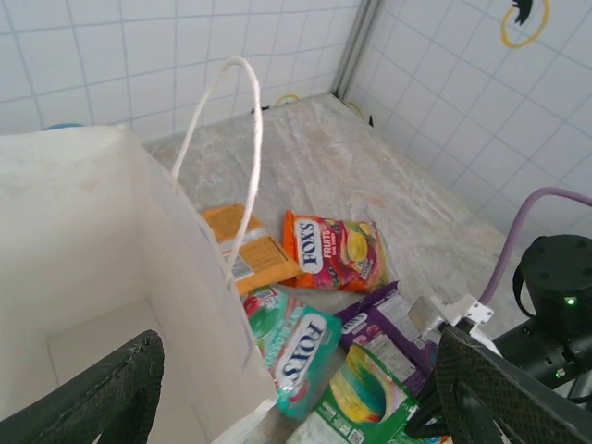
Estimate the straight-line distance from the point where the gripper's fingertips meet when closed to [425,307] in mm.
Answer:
260

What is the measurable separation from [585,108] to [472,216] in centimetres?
24.8

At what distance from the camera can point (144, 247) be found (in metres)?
0.362

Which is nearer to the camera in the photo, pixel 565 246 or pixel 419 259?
pixel 565 246

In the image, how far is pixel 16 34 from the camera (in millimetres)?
419

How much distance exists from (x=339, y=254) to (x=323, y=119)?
0.378 metres

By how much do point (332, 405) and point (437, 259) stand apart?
34.6 cm

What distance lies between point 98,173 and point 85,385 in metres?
0.266

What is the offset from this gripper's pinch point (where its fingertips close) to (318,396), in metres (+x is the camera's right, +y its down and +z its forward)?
(0.025, 0.160, 0.308)

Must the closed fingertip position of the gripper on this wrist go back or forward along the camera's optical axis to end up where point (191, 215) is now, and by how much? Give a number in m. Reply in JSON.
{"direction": "forward", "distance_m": 0.124}

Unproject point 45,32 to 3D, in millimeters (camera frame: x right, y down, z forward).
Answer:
(-304, -232, 437)

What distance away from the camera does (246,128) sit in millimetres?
716

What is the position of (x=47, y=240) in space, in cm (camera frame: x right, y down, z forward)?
(-21.4, 1.5, 31.0)

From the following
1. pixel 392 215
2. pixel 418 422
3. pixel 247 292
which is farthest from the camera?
pixel 392 215

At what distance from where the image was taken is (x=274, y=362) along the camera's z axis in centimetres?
40.5

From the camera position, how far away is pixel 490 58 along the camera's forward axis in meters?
0.658

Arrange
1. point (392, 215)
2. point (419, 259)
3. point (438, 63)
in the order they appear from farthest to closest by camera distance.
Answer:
point (438, 63) > point (392, 215) > point (419, 259)

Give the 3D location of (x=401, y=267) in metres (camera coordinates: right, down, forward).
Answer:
(0.172, 0.071, 0.583)

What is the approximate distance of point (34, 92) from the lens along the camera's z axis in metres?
0.472

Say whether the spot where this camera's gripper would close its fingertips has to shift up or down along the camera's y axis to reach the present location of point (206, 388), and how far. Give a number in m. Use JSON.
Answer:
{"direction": "down", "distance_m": 0.118}

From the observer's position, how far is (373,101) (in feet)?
2.883

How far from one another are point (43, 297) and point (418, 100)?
0.763 meters

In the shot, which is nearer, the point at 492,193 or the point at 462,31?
the point at 462,31

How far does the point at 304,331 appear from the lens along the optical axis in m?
0.436

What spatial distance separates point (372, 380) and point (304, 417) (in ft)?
0.294

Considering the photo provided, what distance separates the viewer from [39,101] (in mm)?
484

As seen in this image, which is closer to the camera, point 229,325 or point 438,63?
point 229,325
